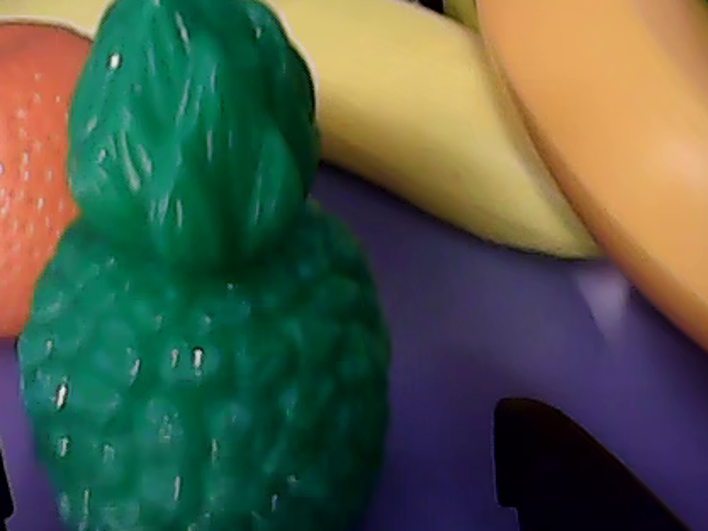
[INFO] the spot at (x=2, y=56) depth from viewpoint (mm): 170
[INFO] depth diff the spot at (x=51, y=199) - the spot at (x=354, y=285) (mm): 37
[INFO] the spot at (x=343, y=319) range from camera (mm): 122
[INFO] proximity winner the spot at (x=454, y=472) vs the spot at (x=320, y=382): spot at (x=320, y=382)
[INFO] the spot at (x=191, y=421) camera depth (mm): 115
